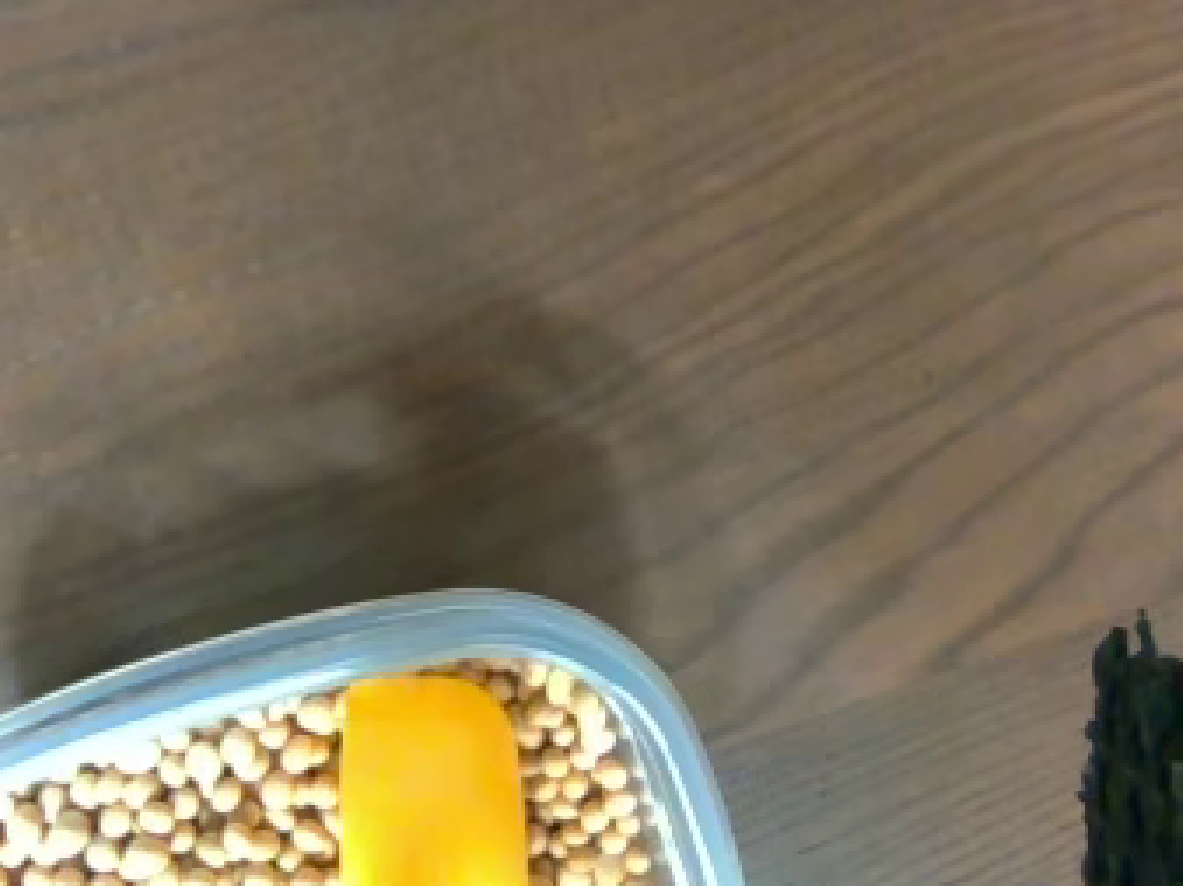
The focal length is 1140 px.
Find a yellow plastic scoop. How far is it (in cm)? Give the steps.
Position in the image: (432, 758)
Edge pixels: (341, 849), (526, 849)
Size in the image = 526 − 341 = 185 px
Real size ≈ 3.2 cm
Depth = focal length × real size ÷ size in the image = 1140 × 3.2 ÷ 185 = 19.7 cm
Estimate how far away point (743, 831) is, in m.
0.285
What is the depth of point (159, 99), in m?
0.266
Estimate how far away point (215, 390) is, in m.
0.269
